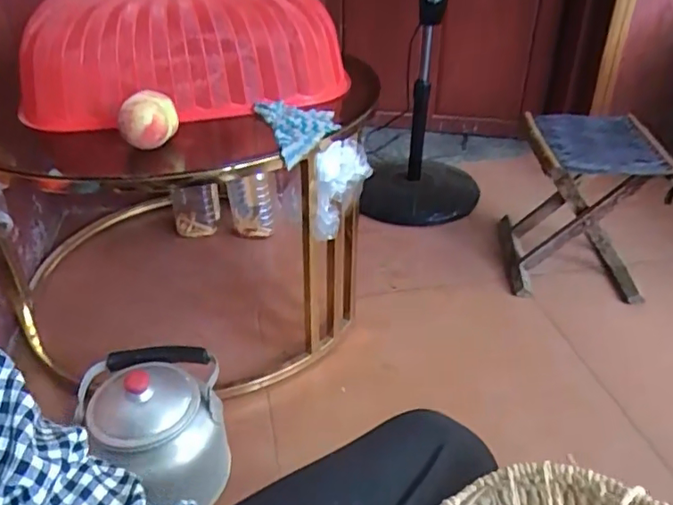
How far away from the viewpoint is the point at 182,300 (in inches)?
48.67

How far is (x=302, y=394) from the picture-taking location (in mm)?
1038

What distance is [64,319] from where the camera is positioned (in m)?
1.183

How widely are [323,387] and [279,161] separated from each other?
466 mm

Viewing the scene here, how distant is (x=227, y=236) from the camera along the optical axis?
143.5 cm

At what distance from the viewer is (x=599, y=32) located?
6.233ft

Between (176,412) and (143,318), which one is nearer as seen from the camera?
(176,412)

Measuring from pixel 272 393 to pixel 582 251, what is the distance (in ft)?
2.552

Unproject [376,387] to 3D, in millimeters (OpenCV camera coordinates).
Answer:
(75, 254, 1060)

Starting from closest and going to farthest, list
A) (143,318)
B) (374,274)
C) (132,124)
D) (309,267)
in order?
(132,124) < (309,267) < (143,318) < (374,274)

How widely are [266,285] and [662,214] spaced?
98.9 centimetres

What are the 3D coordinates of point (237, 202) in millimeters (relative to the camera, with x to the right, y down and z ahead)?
(-262, -130, 1471)

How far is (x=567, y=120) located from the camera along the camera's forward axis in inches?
50.84

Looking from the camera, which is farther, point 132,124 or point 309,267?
point 309,267

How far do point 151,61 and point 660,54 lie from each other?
68.14 inches

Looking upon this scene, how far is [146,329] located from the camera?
118.5 cm

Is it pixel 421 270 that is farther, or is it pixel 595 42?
pixel 595 42

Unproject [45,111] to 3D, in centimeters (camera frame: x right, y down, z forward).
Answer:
(-44.5, -21.5, 83.5)

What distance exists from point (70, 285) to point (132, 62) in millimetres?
628

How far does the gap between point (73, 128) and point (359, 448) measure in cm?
67.9

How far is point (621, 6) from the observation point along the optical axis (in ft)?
5.818

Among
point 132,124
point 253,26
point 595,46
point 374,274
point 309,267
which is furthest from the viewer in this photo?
point 595,46

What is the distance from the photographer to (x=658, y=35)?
1.856 meters
